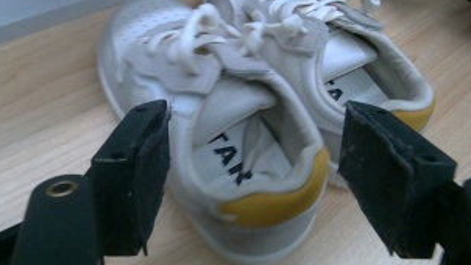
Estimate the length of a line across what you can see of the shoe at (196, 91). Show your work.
Real span ≈ 15.7 cm
Endpoints: (134, 1), (300, 240)
Span in the image = √((300 − 134)² + (240 − 1)²) = 291 px
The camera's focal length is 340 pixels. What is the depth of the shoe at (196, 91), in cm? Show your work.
Distance from the camera = focal length × real span / span in the image = 340 × 15.7 / 291 = 18.3 cm
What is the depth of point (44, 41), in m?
0.219
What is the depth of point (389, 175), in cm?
7.7
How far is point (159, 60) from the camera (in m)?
0.150
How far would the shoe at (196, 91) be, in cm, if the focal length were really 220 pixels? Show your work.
Distance from the camera = focal length × real span / span in the image = 220 × 15.7 / 291 = 11.9 cm
